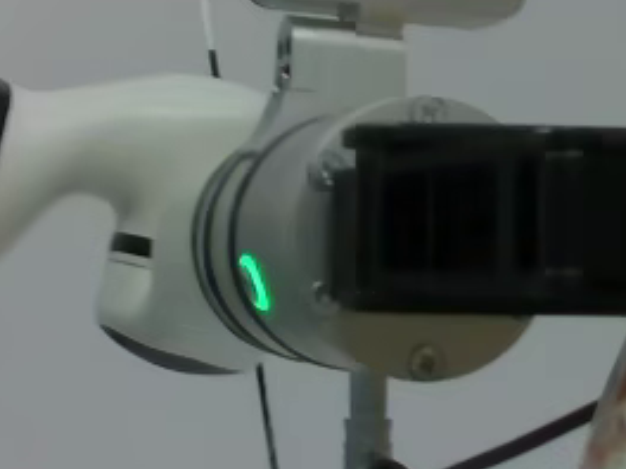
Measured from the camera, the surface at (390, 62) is 347 mm away.
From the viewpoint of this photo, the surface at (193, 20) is 797 mm away.
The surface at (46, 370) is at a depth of 797 mm.
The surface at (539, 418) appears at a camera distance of 829 mm.
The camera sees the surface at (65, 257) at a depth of 795 mm.
